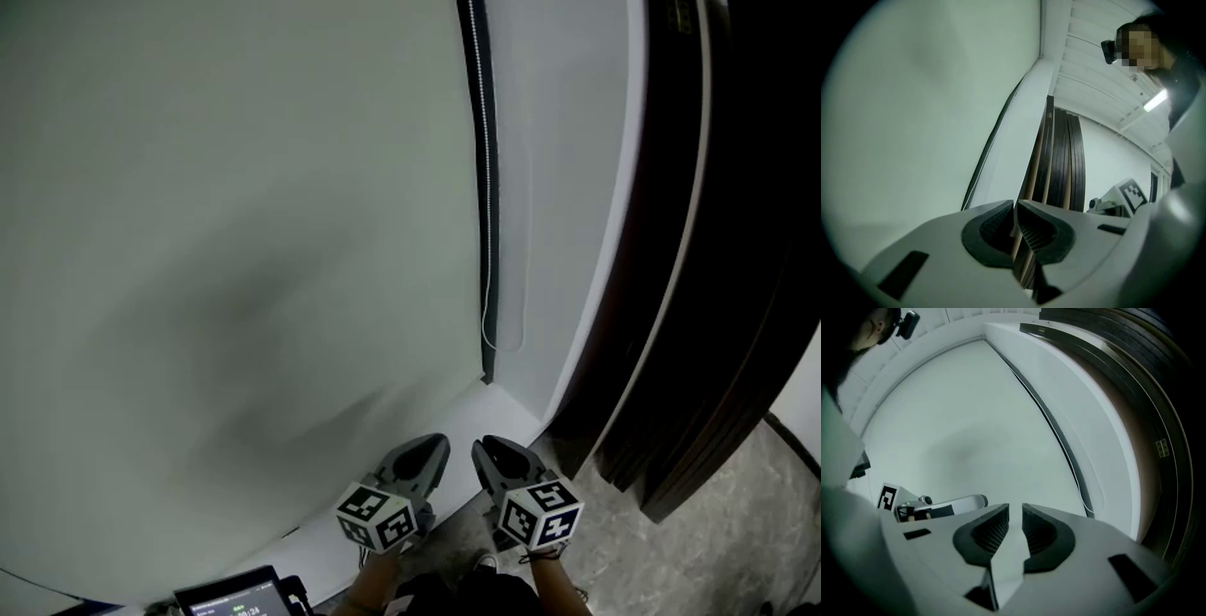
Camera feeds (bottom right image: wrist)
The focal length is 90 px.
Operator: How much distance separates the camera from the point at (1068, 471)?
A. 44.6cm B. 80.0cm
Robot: A. 44.6cm
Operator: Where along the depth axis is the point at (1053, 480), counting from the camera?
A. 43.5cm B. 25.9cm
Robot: A. 43.5cm
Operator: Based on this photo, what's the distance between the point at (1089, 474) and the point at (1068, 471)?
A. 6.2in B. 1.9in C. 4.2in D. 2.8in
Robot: C. 4.2in
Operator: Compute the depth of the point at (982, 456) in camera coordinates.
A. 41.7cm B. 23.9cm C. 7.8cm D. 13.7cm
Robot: A. 41.7cm
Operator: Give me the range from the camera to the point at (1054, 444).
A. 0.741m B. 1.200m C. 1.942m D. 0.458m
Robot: D. 0.458m
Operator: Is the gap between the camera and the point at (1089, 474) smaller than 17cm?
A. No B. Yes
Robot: A. No
